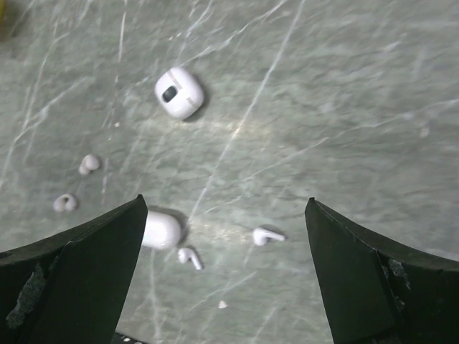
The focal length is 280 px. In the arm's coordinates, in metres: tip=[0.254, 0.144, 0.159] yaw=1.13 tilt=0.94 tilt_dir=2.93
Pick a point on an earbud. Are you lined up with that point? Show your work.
Earbud: at (187, 254)
Where the gripper would land if lowered vertically: (274, 191)
Offset right in the image ≈ -0.095 m
Offset up in the image ≈ -0.069 m
Image right, in the arm's axes = (cos(yaw), sin(yaw)) = (cos(1.13), sin(1.13)) = (0.427, 0.904)
Image up, in the arm's axes = (-sin(yaw), cos(yaw)) = (-0.904, 0.427)
Move = offset right · image right + offset up · image up = -0.095 · (0.427, 0.904) + (-0.069) · (-0.904, 0.427) = (0.022, -0.115) m
New position = tip + move = (0.254, 0.144) + (0.022, -0.115) = (0.276, 0.029) m
Distance to move = √(0.022² + (-0.115)²) = 0.117 m
Lined up (within 0.02 m)? 0.117 ≥ 0.02, so no
